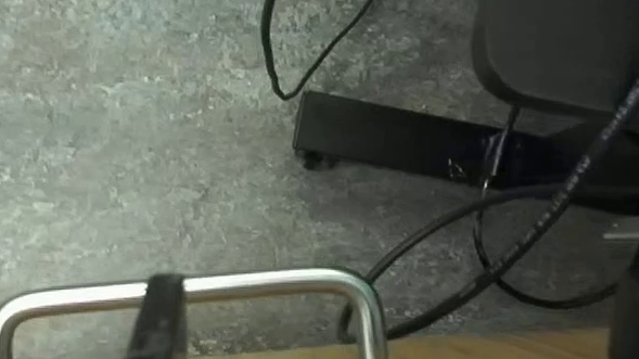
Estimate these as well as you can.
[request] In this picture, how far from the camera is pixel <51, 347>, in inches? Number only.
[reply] 35.5
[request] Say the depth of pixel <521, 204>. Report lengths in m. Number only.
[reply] 0.968
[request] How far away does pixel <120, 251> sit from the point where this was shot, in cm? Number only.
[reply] 92.6
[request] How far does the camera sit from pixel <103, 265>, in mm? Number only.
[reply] 922
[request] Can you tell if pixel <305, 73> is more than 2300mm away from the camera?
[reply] No
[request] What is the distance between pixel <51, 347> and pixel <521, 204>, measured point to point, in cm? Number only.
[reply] 57.8
